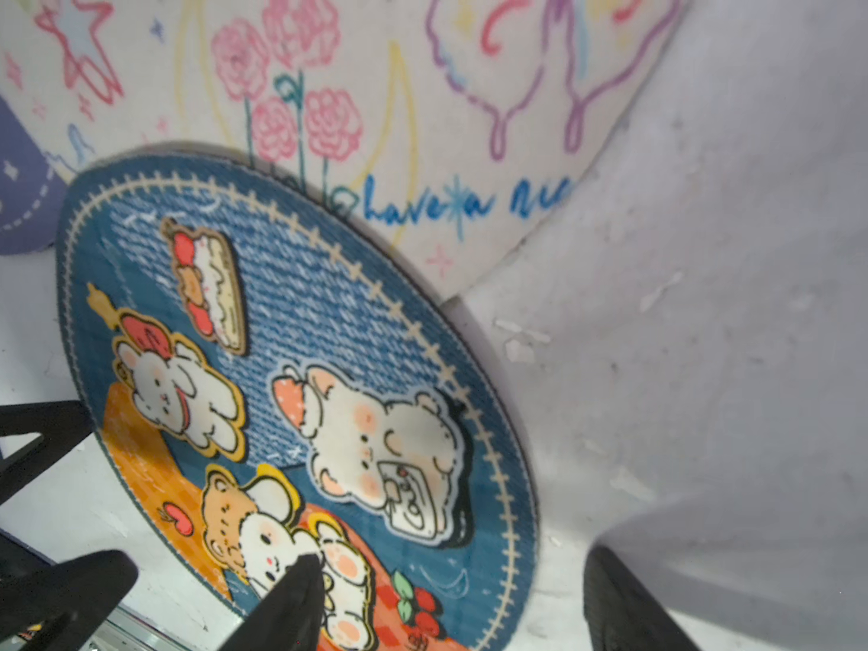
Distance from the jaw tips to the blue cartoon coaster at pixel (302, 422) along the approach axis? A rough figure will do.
0.03 m.
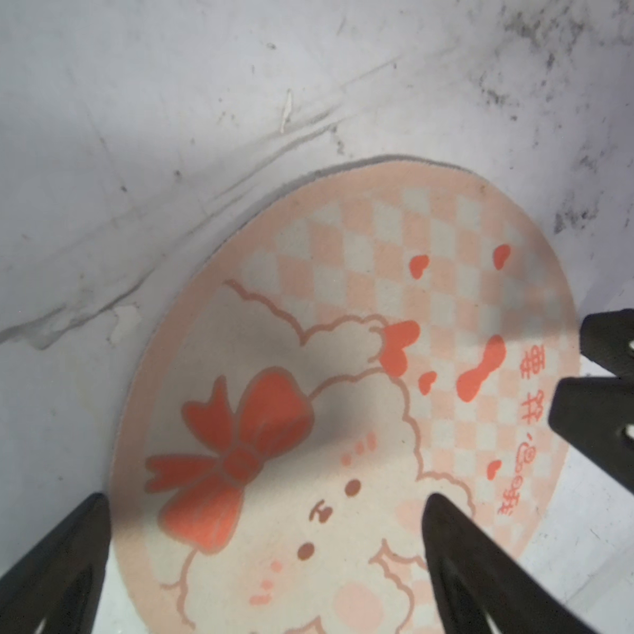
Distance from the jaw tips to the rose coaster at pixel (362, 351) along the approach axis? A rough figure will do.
0.03 m.
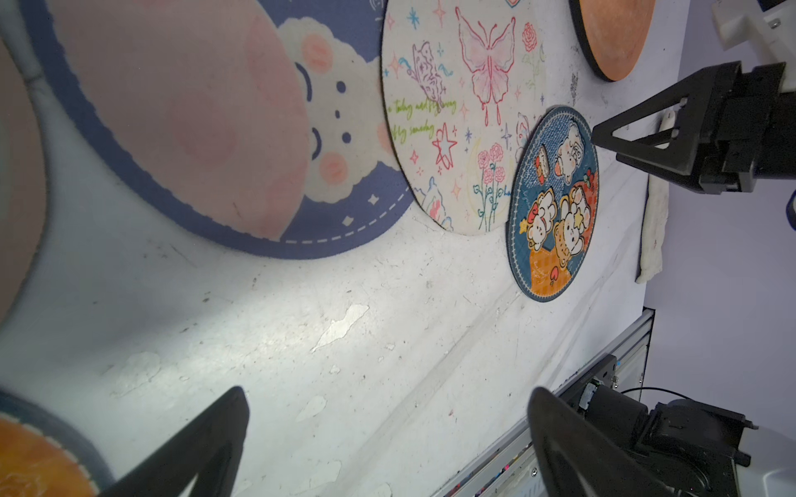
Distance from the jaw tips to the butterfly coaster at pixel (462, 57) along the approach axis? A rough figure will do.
0.15 m.
